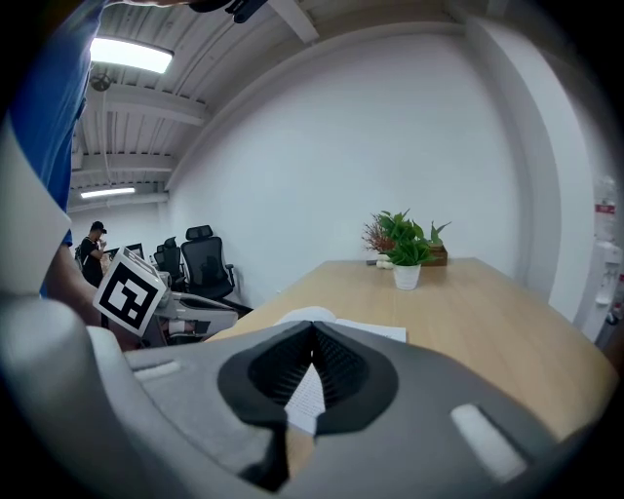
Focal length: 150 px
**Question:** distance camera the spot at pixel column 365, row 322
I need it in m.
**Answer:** ~0.333 metres

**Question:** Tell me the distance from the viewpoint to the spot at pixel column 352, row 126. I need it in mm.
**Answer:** ~796 millimetres

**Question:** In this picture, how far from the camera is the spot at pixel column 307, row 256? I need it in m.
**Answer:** ~1.144 metres

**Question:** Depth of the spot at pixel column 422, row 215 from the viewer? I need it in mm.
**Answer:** ~733 millimetres

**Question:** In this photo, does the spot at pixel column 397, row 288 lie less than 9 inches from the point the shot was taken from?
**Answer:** no

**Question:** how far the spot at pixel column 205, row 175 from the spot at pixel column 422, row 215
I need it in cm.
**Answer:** ~250.1 centimetres

